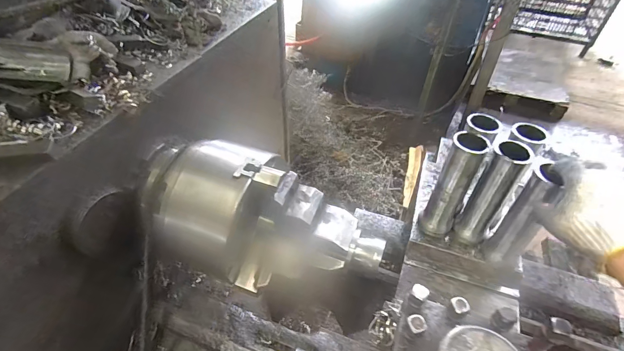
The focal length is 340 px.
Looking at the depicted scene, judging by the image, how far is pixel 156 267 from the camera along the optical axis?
61.3 cm

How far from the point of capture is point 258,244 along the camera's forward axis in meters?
0.487

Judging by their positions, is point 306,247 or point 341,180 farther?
point 341,180

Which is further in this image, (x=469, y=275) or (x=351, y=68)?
(x=351, y=68)

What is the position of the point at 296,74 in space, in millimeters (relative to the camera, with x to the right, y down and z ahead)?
(-71, -473, 1613)

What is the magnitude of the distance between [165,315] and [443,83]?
197.6cm

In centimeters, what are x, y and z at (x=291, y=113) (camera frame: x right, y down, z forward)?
(-8.7, -26.6, 146.9)

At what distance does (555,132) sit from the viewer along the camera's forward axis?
219.9 centimetres

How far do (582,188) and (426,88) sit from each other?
1.574 meters

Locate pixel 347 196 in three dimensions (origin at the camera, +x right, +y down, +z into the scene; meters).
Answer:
(0.170, 0.100, 1.641)

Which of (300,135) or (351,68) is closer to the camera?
(300,135)

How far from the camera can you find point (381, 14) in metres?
2.185

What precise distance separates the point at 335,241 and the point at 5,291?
388 mm

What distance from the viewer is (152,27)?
62.3 cm

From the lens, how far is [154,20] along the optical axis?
62.8cm

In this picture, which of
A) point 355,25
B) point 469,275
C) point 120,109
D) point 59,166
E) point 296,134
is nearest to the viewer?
point 59,166

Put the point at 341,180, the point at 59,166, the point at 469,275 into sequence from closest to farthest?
1. the point at 59,166
2. the point at 469,275
3. the point at 341,180

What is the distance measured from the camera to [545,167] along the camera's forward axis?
0.457 m

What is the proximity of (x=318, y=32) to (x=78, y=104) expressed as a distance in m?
2.106

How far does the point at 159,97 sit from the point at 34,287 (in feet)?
0.959

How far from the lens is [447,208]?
0.566m

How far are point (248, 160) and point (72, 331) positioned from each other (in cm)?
36.4

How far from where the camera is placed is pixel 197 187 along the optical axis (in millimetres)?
459
